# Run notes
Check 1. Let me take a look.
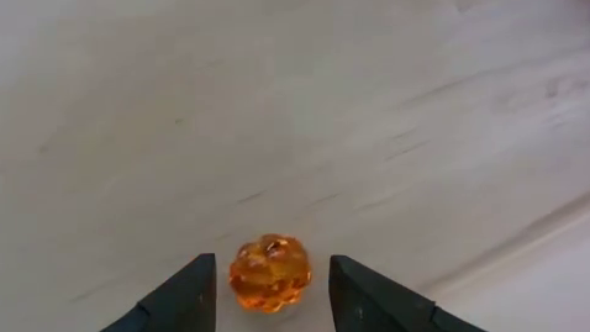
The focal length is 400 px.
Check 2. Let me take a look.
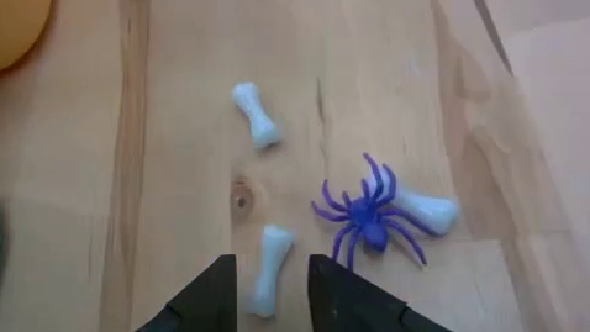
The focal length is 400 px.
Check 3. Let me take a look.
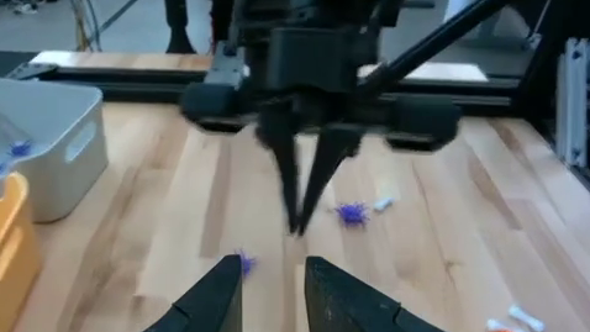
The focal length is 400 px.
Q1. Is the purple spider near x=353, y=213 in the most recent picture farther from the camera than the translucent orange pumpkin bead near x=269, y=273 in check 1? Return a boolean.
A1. True

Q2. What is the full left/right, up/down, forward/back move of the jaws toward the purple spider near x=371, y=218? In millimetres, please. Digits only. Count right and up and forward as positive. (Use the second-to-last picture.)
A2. (26, 14, 5)

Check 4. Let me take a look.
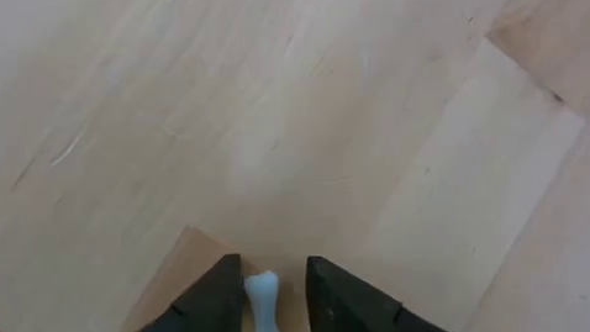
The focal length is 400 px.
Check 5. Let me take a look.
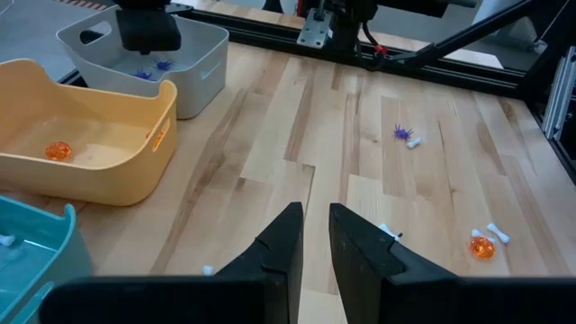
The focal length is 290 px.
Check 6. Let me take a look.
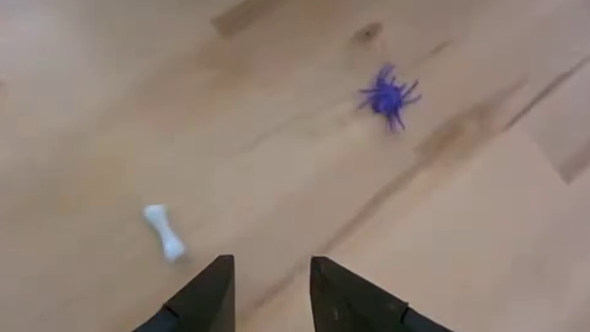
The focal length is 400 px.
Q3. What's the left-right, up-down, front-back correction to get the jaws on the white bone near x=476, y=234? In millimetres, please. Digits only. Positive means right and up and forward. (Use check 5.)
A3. (201, -132, 187)

